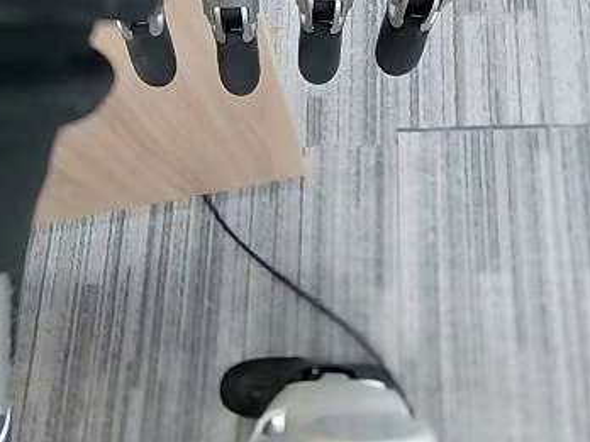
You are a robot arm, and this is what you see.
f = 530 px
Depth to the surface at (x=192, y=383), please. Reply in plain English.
The surface at (x=192, y=383) lies at roughly 24.2 in from the camera.
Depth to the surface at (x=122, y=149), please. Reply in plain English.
The surface at (x=122, y=149) lies at roughly 20.0 in from the camera.
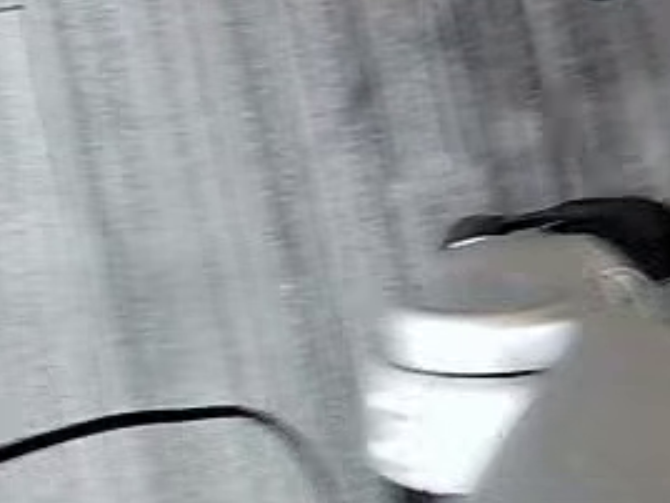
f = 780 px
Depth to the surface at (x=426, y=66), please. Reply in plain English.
The surface at (x=426, y=66) lies at roughly 22.9 in from the camera.
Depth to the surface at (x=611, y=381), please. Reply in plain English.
The surface at (x=611, y=381) lies at roughly 8.7 in from the camera.
